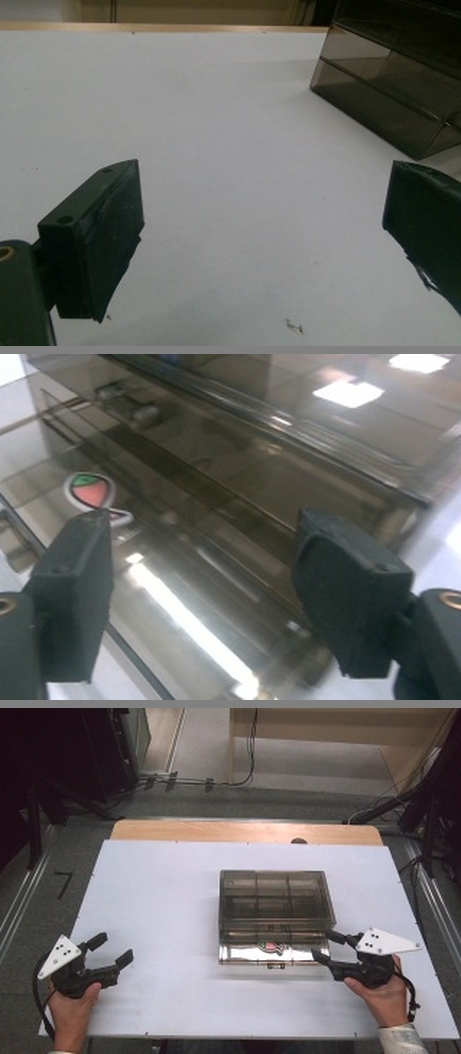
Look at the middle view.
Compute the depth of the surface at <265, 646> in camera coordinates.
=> It's 0.169 m away.
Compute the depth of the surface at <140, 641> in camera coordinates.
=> It's 0.166 m away.
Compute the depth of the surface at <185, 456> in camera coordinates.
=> It's 0.152 m away.
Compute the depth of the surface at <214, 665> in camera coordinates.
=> It's 0.162 m away.
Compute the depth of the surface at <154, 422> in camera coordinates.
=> It's 0.149 m away.
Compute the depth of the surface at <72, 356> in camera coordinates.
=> It's 0.175 m away.
